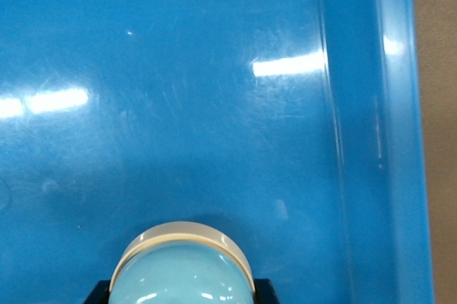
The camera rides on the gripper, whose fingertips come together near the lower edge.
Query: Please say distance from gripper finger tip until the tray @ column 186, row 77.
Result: Close to 0.105 metres.
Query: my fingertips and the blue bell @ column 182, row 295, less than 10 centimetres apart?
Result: yes
